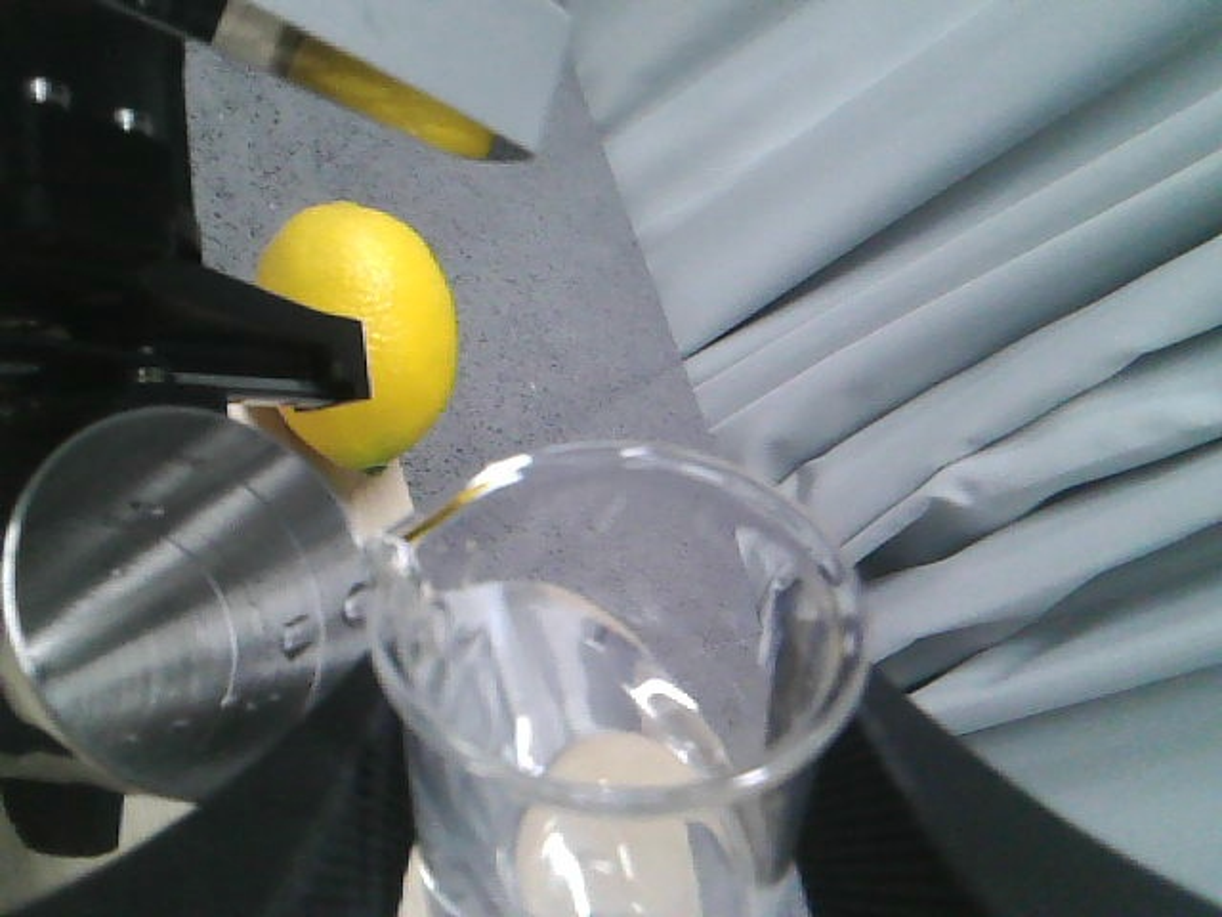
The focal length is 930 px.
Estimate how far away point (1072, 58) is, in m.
0.544
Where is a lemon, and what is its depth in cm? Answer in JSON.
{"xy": [346, 258], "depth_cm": 28.0}
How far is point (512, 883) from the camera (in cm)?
9.5
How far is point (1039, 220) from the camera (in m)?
0.533
